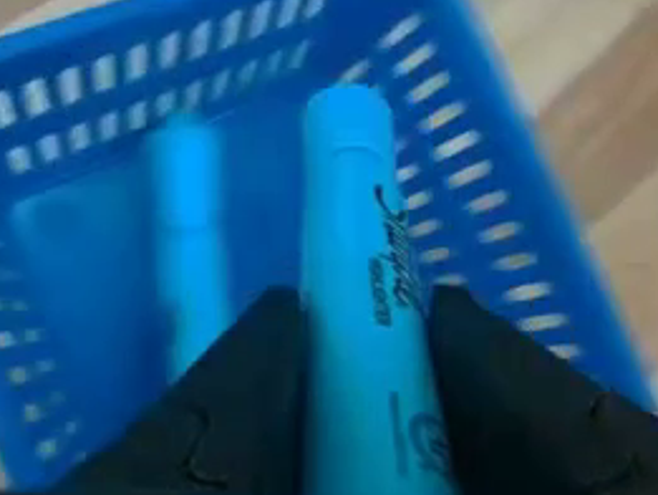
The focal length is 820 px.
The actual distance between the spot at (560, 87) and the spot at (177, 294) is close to 127mm.
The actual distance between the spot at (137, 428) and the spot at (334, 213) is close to 43mm.
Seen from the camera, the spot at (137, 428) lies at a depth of 69mm.
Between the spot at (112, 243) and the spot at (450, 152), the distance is 81mm.
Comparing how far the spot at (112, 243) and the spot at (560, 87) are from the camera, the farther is the spot at (560, 87).
